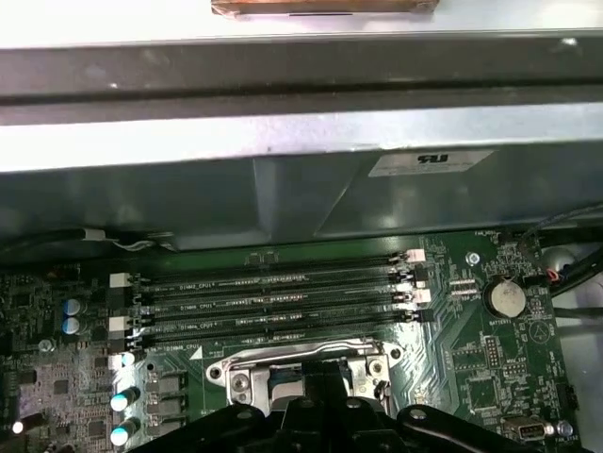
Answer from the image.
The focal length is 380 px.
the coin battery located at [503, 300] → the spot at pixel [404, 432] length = 13.3cm
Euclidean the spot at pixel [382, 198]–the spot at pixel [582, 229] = 18.7cm
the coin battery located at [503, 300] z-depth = 20.3cm
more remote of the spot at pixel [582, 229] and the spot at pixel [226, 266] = The spot at pixel [582, 229]
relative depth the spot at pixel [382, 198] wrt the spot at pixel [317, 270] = -6.9cm
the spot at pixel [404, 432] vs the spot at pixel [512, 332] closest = The spot at pixel [404, 432]
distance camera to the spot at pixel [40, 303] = 18.8cm
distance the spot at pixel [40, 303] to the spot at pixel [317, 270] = 14.3cm
